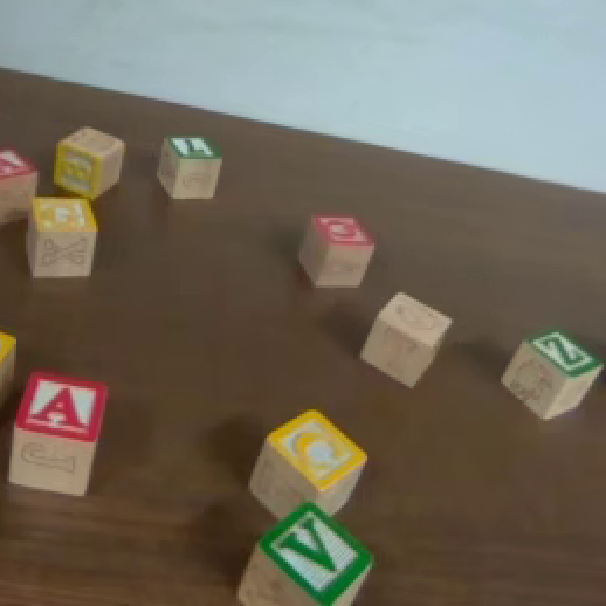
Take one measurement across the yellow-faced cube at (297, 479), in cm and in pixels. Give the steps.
Actual size ~ 4.0 cm
Edges: (272, 509), (340, 432)
Size in the image = sqrt((340 - 272)**2 + (509 - 432)**2) = 103 px
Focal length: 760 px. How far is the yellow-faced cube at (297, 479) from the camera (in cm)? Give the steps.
Depth = focal length * actual size / size in the image = 760 * 4.0 / 103 = 29.5 cm
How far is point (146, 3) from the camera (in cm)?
58.9
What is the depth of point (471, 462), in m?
0.349
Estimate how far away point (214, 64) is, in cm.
61.3
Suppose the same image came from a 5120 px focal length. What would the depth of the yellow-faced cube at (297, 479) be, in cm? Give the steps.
Depth = focal length * actual size / size in the image = 5120 * 4.0 / 103 = 198.8 cm
